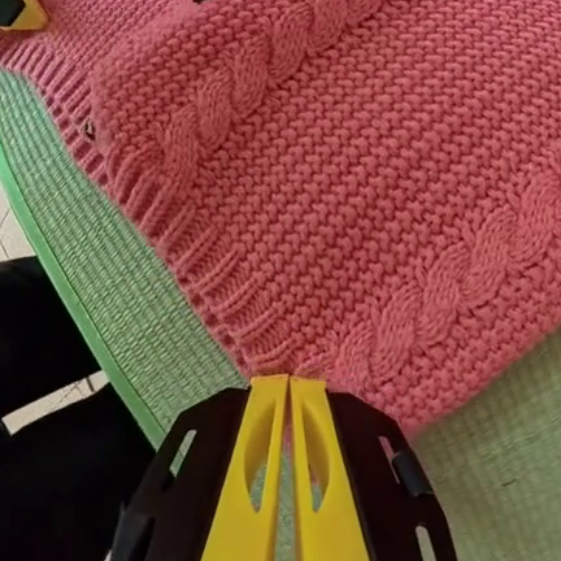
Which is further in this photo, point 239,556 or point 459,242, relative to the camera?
point 459,242

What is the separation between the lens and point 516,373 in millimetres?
146

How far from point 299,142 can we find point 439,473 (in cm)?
17.0

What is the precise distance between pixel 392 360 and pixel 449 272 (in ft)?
0.138

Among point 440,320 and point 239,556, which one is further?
point 440,320

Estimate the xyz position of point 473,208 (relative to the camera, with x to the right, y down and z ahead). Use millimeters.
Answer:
(75, -32, 136)

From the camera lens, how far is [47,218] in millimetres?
211

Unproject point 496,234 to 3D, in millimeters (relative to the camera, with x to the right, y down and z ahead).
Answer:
(83, -23, 131)

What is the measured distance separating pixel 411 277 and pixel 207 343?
10.6cm

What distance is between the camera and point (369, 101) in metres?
0.146

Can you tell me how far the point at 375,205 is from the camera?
0.479 ft

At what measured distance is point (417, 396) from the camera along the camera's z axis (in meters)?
0.138

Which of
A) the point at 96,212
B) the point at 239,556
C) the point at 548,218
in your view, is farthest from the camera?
the point at 96,212

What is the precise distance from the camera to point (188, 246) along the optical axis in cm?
16.6

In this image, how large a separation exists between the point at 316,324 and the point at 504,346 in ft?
0.258

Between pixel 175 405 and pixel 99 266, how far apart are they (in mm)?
94

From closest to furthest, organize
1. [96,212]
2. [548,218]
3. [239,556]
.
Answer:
[239,556] < [548,218] < [96,212]

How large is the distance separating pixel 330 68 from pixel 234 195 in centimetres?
7.0

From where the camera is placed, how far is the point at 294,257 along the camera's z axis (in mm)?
154

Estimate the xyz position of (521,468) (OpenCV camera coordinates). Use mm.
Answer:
(127, 88, 145)

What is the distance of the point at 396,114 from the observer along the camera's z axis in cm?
14.3

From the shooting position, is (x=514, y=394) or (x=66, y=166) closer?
(x=514, y=394)

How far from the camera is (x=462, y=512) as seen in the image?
0.504 ft
